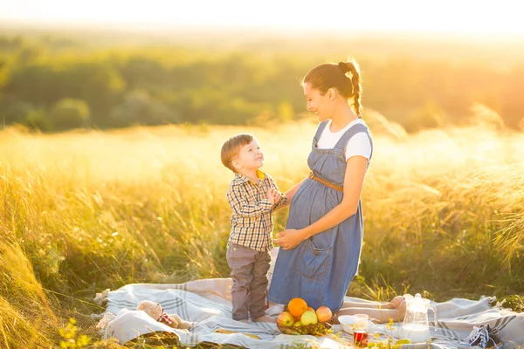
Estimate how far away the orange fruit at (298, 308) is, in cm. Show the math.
Edge pixels: (290, 313), (304, 300)
Real span ≈ 12.3 cm
Span in pixels = √((304 - 290)² + (313 - 300)²) = 19 px
Focal length ≈ 600 px
Distance from the camera = focal length · real span / span in pixels = 600 · 12.3 / 19 = 388.4 cm
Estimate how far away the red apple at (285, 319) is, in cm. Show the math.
Edge pixels: (276, 319), (294, 319)
Real span ≈ 10.8 cm
Span in pixels = 294 - 276 = 18 px
Distance from the camera = focal length · real span / span in pixels = 600 · 10.8 / 18 = 360.0 cm
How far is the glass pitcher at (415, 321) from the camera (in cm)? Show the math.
Edge pixels: (418, 293), (418, 342)
Real span ≈ 29.5 cm
Span in pixels = 342 - 293 = 49 px
Distance from the camera = focal length · real span / span in pixels = 600 · 29.5 / 49 = 361.2 cm
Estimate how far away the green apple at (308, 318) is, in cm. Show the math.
Edge pixels: (300, 319), (317, 319)
Real span ≈ 10.8 cm
Span in pixels = 317 - 300 = 17 px
Distance from the camera = focal length · real span / span in pixels = 600 · 10.8 / 17 = 381.2 cm
